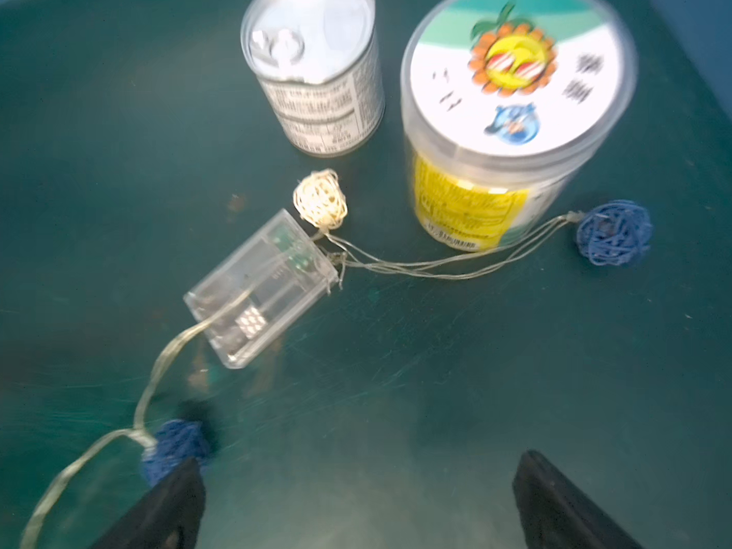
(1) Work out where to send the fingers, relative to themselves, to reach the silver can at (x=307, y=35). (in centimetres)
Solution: left: 2.9; up: 11.8; forward: 16.4
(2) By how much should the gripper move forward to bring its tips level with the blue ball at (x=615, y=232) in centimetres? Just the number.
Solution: 11.2
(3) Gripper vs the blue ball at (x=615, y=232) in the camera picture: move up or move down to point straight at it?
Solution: up
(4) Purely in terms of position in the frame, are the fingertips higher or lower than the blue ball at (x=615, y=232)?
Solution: lower
